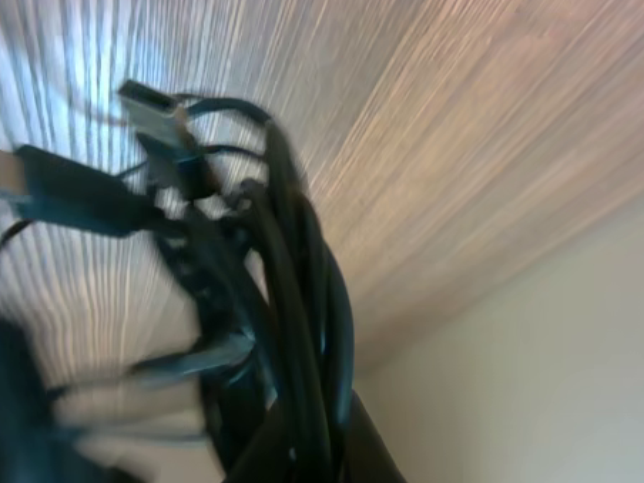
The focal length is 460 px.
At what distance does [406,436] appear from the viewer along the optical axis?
3.112ft

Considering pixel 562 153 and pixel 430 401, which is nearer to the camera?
pixel 562 153

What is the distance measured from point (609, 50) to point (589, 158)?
139mm

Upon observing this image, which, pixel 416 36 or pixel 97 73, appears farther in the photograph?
pixel 416 36

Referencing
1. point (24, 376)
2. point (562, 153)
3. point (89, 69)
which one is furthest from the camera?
point (562, 153)

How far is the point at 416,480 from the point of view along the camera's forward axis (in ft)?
3.03

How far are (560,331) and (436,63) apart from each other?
1.621 feet

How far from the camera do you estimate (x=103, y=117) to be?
0.22 m

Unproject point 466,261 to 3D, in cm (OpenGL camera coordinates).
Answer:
(17.1, -2.4, -54.7)

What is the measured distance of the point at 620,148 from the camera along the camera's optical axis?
0.39m

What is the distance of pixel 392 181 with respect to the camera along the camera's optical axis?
13.39 inches

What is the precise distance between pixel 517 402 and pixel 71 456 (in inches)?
26.42

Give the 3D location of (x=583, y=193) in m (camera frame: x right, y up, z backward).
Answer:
(0.257, 0.048, -0.453)

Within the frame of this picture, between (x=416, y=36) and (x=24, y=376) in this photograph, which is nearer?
(x=24, y=376)

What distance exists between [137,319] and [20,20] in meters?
0.33

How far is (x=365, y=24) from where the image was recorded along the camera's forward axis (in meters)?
0.21

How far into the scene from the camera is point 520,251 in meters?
0.57

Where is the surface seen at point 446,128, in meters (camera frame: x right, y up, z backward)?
(0.080, 0.073, -0.299)

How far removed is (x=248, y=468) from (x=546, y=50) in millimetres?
275

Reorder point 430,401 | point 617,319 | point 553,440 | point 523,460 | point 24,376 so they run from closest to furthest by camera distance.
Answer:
point 24,376 → point 617,319 → point 553,440 → point 523,460 → point 430,401

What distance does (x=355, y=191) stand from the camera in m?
0.34

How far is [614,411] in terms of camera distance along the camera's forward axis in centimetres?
54.7

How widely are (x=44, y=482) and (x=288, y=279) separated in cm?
11.7
